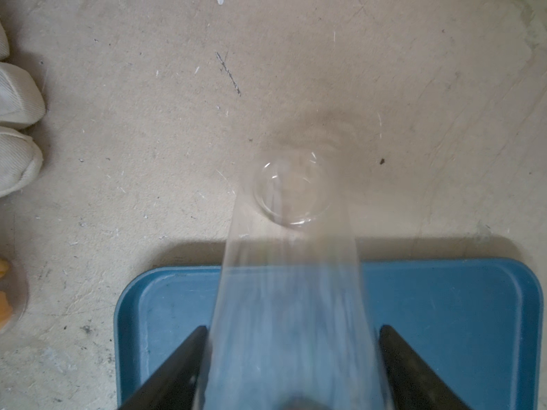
| fingertip-to-blue tray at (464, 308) distance | 16.2 cm. |
